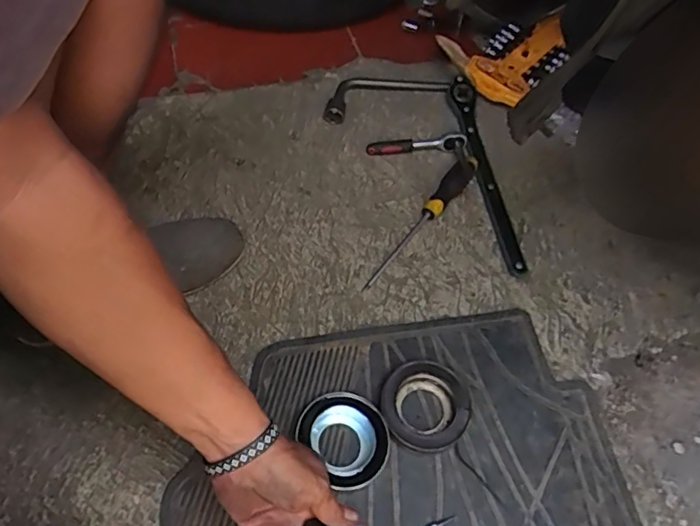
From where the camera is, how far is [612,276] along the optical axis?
0.70m

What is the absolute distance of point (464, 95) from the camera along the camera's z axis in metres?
0.83

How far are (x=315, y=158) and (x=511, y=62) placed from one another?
35.1cm

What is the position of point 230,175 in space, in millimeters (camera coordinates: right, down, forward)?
(-170, -125, 756)

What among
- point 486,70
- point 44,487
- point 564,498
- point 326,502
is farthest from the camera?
point 486,70

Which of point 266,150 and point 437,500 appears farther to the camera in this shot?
point 266,150

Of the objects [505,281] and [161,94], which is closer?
[505,281]

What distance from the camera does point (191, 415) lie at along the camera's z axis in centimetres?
39.0

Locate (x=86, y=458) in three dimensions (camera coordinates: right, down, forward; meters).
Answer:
(-0.262, 0.193, 0.525)

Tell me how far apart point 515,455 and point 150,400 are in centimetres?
39.4

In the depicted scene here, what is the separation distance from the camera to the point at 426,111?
824 mm

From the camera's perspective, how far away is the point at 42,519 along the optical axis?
492mm

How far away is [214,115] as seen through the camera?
0.80m

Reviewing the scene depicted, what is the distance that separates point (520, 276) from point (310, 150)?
13.73 inches

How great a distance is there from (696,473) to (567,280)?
247 millimetres

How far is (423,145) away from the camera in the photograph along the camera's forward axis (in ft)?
2.61

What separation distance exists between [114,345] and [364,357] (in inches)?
13.08

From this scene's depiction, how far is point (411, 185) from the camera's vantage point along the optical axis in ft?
2.55

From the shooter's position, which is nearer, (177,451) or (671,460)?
(177,451)

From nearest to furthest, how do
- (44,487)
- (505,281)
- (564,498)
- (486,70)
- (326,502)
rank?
(326,502) → (44,487) → (564,498) → (505,281) → (486,70)

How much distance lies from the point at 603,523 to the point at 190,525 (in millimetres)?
410

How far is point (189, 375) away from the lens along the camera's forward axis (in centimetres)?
37.8

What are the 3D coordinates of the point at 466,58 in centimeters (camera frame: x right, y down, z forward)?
(19.7, -34.6, 91.3)
